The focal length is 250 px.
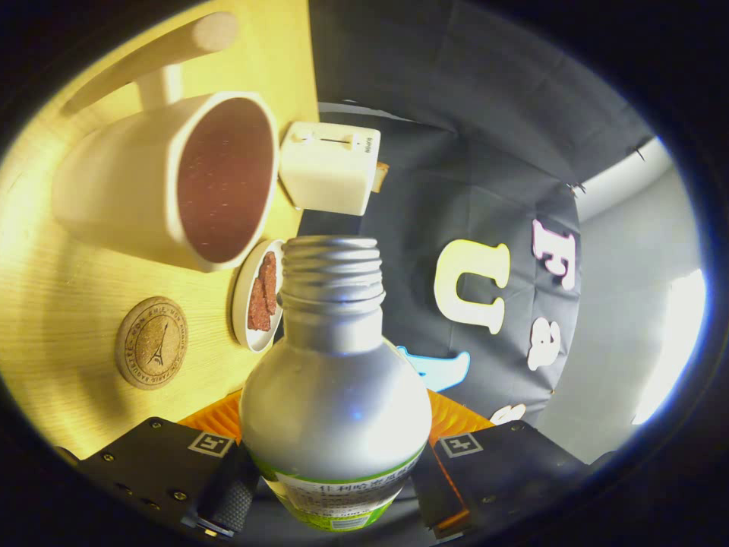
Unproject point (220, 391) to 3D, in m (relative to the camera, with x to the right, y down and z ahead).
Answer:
(-0.196, 0.188, 0.266)

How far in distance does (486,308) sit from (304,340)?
0.84 metres

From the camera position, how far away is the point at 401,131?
81.7cm

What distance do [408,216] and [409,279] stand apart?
8.90 inches

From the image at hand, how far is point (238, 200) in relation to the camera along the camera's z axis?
0.359 ft

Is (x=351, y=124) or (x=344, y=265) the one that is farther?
(x=351, y=124)

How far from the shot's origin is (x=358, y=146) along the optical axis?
340 millimetres

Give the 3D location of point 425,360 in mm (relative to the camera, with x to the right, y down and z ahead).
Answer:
(198, 309, 725)

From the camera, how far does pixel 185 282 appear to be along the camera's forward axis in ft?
0.60

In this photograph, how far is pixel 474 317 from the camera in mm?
771

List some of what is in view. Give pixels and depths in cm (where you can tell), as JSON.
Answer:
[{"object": "silver bottle", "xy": [336, 395], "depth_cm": 6.6}, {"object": "wooden rod", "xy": [165, 49]}, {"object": "wooden table", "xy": [66, 251]}, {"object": "round cork coaster", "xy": [151, 343], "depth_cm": 13.0}, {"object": "cream cup", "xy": [172, 182]}, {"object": "cream toaster", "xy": [329, 167], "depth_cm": 34.0}]

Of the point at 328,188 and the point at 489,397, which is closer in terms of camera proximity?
the point at 328,188

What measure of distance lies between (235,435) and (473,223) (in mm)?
908

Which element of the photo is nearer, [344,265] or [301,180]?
[344,265]

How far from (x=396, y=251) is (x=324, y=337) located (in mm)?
689

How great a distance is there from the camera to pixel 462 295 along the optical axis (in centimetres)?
77.3

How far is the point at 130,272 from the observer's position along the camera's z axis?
10.9 cm

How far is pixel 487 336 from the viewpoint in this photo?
78.1cm
